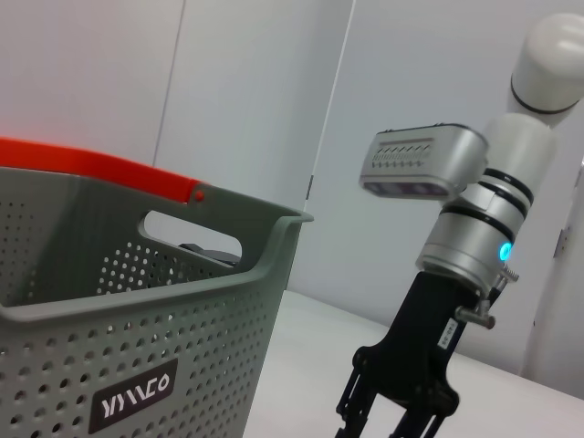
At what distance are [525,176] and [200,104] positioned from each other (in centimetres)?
40.2

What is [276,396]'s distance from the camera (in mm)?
553

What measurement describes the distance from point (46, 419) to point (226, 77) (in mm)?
538

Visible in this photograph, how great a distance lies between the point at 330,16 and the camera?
890 millimetres

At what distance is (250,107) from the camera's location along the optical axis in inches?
29.93

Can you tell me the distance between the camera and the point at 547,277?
0.830 m

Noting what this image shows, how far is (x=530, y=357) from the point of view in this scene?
33.03 inches

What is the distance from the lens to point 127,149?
58.6cm

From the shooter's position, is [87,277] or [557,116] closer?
[557,116]

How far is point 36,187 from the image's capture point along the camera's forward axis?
1.594 feet

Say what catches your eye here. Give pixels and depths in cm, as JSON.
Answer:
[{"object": "bin", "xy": [138, 319], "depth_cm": 26.4}]

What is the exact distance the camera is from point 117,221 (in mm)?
518

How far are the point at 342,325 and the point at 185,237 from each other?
274 mm

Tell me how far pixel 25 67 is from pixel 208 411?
0.321 metres

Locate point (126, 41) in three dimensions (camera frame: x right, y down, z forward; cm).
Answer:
(-15.7, -17.8, 55.0)

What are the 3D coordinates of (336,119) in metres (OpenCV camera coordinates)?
(0.084, -0.177, 0.948)

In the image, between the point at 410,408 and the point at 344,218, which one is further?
the point at 344,218

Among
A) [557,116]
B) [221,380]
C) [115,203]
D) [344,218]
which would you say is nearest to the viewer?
[221,380]
